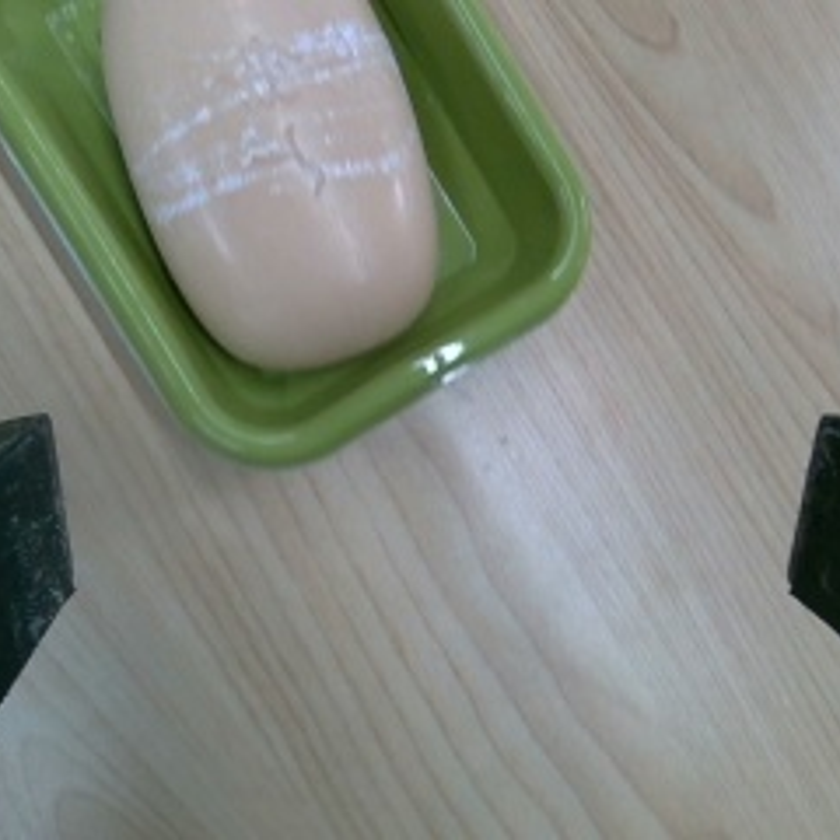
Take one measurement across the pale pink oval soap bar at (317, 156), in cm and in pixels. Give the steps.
Actual size ≈ 5.5 cm
Edge pixels: (141, 201), (416, 132)
Size in the image = √((416 - 141)² + (201 - 132)²) = 284 px
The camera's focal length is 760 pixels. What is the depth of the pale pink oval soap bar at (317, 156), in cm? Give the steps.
Depth = focal length × actual size / size in the image = 760 × 5.5 / 284 = 14.7 cm
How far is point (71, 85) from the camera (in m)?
0.163
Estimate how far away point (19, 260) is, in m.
0.173
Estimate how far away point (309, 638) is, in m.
0.182
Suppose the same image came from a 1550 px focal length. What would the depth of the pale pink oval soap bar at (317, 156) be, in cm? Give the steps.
Depth = focal length × actual size / size in the image = 1550 × 5.5 / 284 = 30.0 cm
